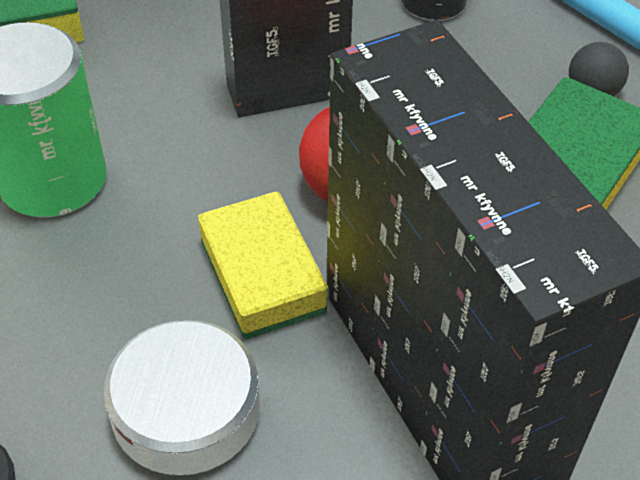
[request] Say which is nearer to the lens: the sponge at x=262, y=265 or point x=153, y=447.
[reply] point x=153, y=447
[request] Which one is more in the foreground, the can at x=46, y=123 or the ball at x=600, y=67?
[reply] the can
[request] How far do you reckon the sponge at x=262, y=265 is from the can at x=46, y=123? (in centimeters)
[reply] 15.6 centimetres
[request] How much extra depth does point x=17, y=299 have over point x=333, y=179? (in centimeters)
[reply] 8.7 centimetres
